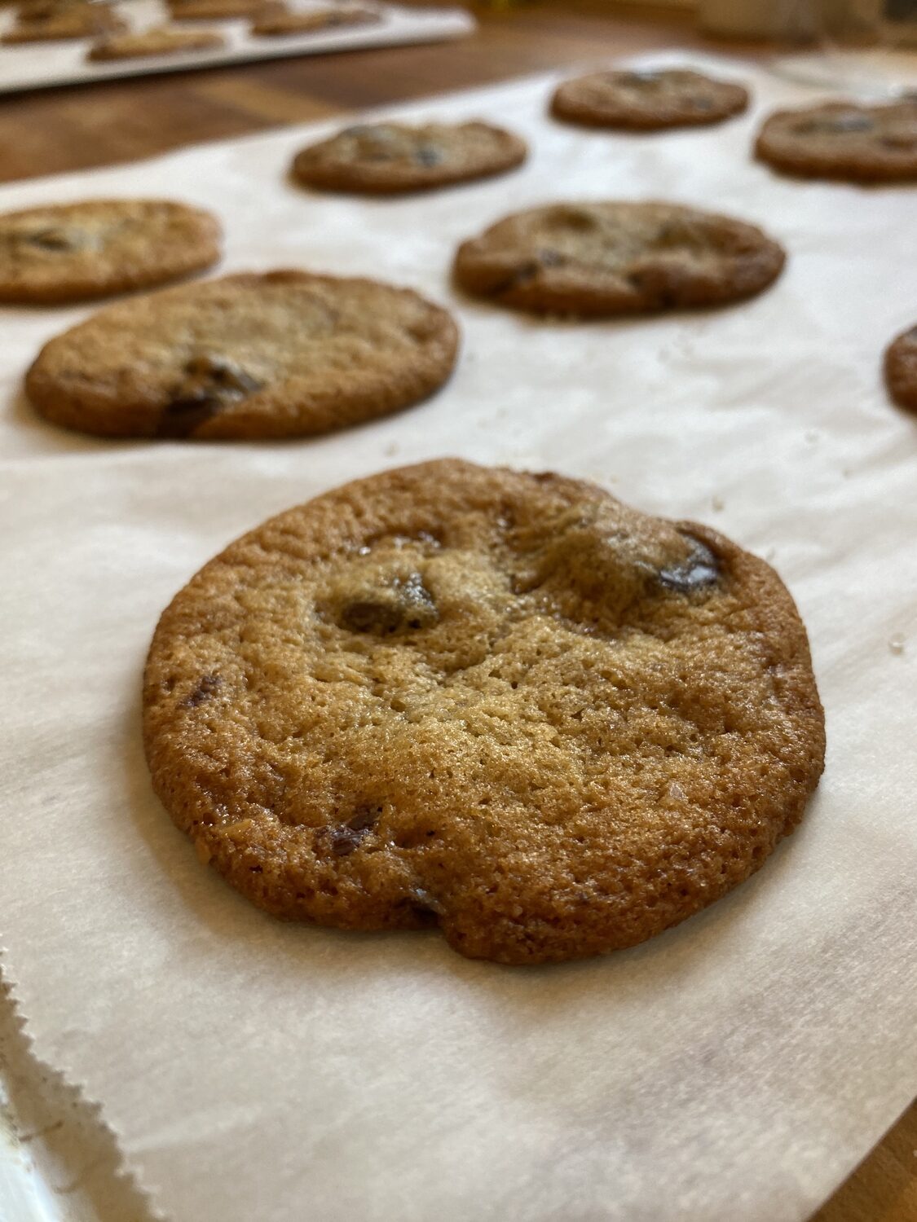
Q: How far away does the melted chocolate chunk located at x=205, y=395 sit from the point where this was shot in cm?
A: 25.2
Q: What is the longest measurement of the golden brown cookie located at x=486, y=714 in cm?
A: 7.7
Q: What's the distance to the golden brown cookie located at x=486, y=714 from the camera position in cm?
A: 19.4
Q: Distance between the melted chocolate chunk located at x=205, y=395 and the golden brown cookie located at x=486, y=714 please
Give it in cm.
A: 8.3
